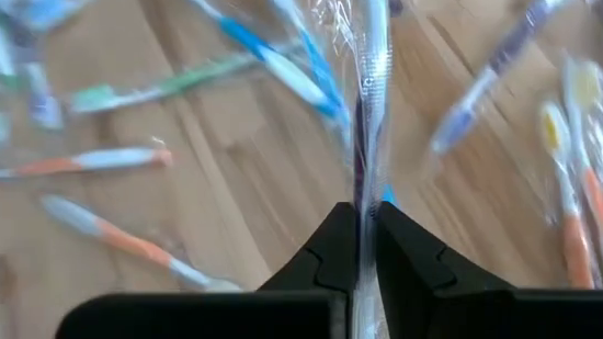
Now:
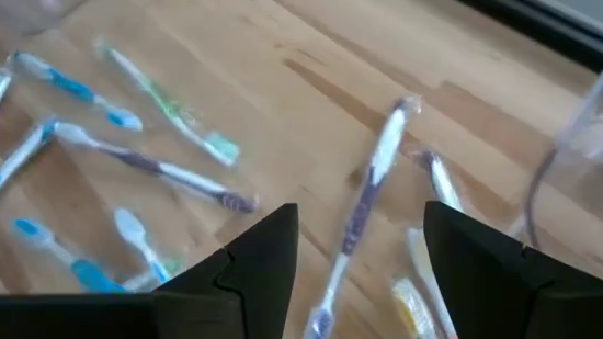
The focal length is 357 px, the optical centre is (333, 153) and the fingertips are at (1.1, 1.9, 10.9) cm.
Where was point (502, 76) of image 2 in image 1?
out of view
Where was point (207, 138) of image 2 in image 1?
out of view
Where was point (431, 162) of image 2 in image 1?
out of view
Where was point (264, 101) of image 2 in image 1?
out of view
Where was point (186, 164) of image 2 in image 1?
out of view
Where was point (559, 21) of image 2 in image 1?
out of view
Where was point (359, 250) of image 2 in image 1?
[507, 74]
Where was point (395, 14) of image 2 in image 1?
out of view
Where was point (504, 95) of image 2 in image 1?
out of view
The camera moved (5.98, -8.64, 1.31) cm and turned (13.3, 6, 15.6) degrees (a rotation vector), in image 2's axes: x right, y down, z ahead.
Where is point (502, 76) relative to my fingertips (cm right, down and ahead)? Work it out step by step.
Match in image 1: out of view, so can't triangulate
Depth ≈ 27.3 cm
Right of the camera = (x - centre x) * depth / focal length = (502 - 333) * 27.3 / 357 = 12.9 cm
Down from the camera = (y - centre y) * depth / focal length = (76 - 153) * 27.3 / 357 = -5.9 cm
Offset = (right, down, depth) - fingertips = (12.9, -5.9, 27.3) - (1.1, 1.9, 10.9) = (11.8, -7.8, 16.4) cm
Would the fingertips close on that exact spot? no
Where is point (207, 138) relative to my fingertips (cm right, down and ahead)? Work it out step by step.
Match in image 1: out of view, so can't triangulate
Depth ≈ 28.5 cm
Right of the camera = (x - centre x) * depth / focal length = (207 - 333) * 28.5 / 357 = -10.1 cm
Down from the camera = (y - centre y) * depth / focal length = (138 - 153) * 28.5 / 357 = -1.2 cm
Offset = (right, down, depth) - fingertips = (-10.1, -1.2, 28.5) - (1.1, 1.9, 10.9) = (-11.2, -3.1, 17.6) cm
Would the fingertips close on that exact spot? no
